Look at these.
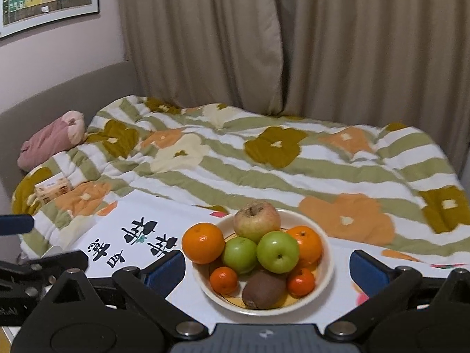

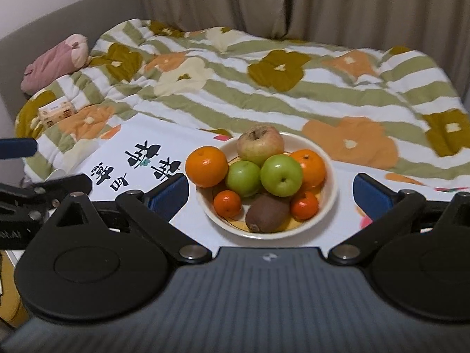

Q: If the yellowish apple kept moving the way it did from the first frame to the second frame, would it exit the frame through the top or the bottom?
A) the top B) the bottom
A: A) the top
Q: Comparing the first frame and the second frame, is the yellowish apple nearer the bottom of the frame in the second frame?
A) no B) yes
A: A) no
